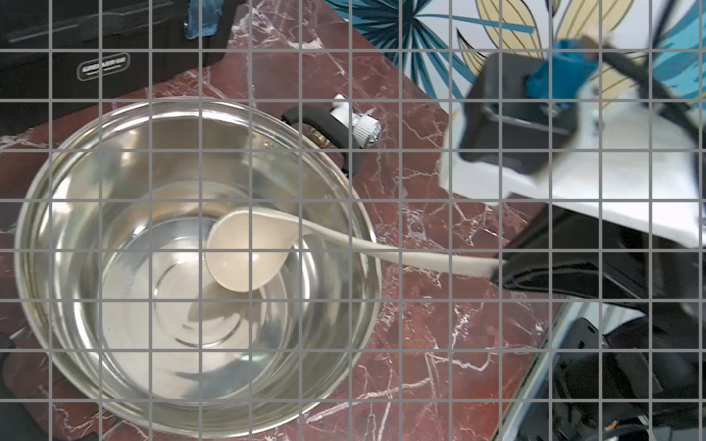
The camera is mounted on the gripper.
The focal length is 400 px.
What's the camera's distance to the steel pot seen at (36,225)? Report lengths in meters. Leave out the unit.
0.227
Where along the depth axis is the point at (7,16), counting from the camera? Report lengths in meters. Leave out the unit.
0.278
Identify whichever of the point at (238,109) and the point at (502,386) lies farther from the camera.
point at (502,386)
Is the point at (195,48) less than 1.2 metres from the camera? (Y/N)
Y
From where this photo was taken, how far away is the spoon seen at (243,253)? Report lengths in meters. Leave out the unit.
0.351
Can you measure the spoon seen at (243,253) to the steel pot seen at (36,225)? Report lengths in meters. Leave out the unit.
0.166
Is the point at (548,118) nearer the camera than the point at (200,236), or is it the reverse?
point at (548,118)
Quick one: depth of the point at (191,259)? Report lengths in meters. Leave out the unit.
0.381
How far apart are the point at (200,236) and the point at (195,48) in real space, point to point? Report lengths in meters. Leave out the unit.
0.244
